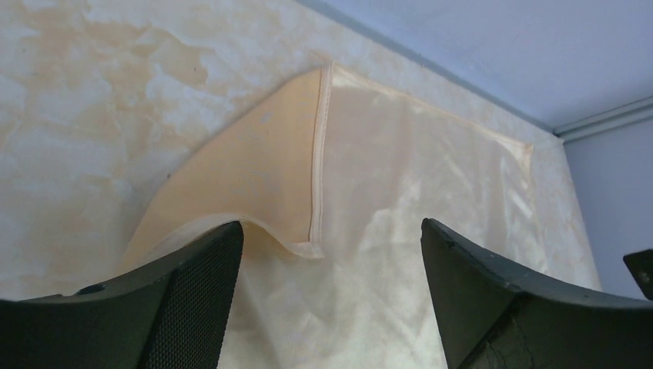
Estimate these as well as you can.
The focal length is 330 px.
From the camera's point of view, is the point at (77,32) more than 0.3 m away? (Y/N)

N.

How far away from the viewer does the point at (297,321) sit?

Around 0.185 m.

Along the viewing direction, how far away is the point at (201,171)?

Around 0.172 m.

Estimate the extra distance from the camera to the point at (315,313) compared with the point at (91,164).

Around 0.051 m.

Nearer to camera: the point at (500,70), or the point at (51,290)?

The point at (51,290).

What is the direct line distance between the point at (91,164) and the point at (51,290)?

Around 0.052 m.

